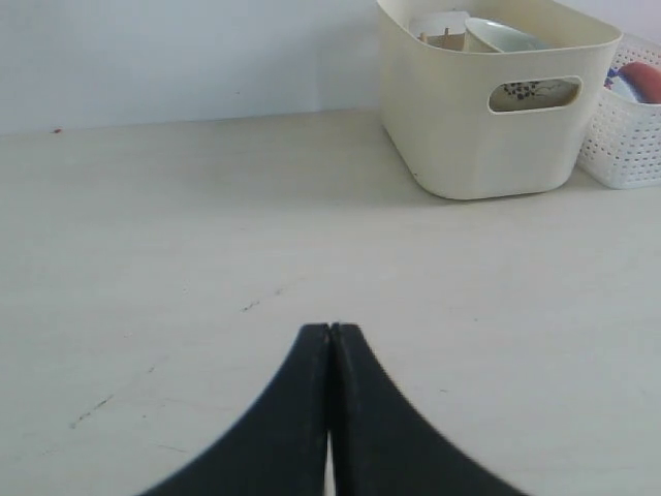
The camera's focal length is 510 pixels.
I'd like to know the distance between the cream bin at column 485, row 134 and the point at column 548, row 239.
A) 5 cm B) 10 cm

B

I'd like to know the distance between the point at column 502, row 48 and the point at column 112, row 404.
A) 28 cm B) 46 cm C) 16 cm D) 10 cm

B

I'd like to know the distance between the point at column 317, row 296 and the point at column 29, row 348.
A) 20 cm B) 31 cm C) 13 cm D) 46 cm

A

I'd like to know the distance between the point at column 562, row 337 and the point at column 496, row 145.
A) 18 cm B) 38 cm C) 79 cm

A

What depth would a depth sensor at the camera report for the cream bin at column 485, row 134?
A) 88 cm B) 44 cm

B

How far does the point at column 502, row 48 lie from the point of view of this shot?
A) 16 cm B) 51 cm C) 90 cm D) 29 cm

B

How far away does the point at column 562, row 337 sit from the point where this was shot?
A) 35 cm B) 24 cm

A

